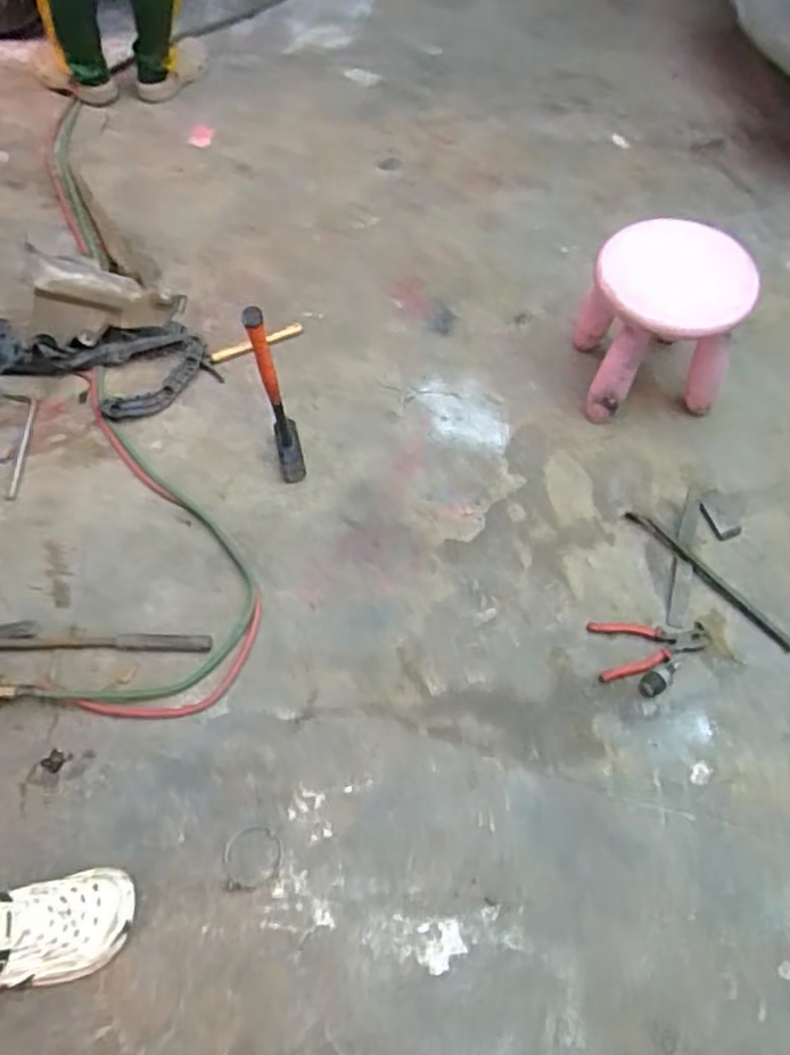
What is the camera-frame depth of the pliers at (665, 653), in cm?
125.3
